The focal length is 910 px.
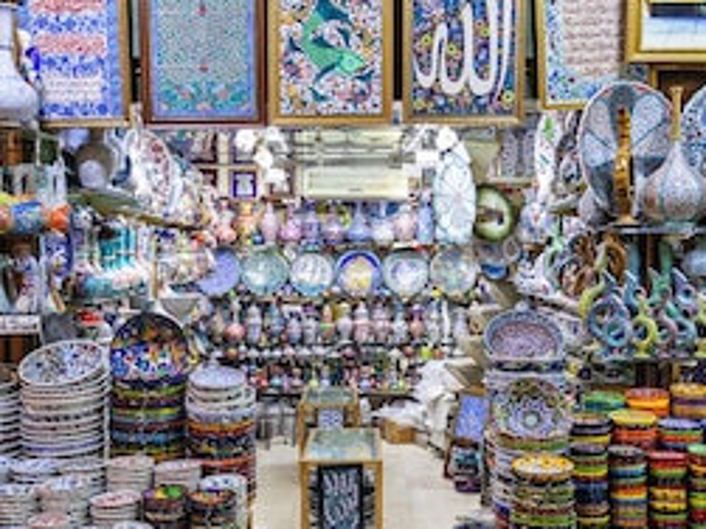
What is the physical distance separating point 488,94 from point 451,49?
21cm

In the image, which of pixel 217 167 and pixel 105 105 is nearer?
pixel 105 105

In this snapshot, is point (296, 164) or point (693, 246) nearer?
point (693, 246)

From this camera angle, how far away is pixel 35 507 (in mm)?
2868

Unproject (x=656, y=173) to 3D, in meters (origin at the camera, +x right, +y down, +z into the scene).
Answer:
(1.02, -0.31, 3.02)

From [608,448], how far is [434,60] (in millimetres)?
1471

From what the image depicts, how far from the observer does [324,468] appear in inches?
187

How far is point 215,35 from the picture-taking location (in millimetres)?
3267

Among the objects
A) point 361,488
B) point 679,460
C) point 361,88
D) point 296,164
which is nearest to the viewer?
point 679,460

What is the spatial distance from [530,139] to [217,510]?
4.54 meters

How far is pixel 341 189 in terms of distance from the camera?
789 cm

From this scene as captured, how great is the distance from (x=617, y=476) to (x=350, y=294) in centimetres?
529

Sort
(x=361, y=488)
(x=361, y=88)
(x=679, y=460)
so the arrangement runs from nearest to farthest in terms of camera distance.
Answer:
(x=679, y=460)
(x=361, y=88)
(x=361, y=488)

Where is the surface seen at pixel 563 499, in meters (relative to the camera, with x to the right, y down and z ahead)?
(0.63, 0.70, 2.65)

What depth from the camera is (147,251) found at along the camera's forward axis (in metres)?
5.43

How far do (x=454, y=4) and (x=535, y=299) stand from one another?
3.04 meters

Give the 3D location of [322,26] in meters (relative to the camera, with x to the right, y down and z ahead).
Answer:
(-0.10, -0.83, 3.23)

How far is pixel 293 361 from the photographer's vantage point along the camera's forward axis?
26.5 feet

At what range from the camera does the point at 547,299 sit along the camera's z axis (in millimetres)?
5189

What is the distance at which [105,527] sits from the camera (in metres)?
2.84

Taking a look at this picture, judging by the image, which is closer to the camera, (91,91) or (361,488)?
(91,91)

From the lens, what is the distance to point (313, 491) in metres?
4.79

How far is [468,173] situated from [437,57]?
4.44 meters
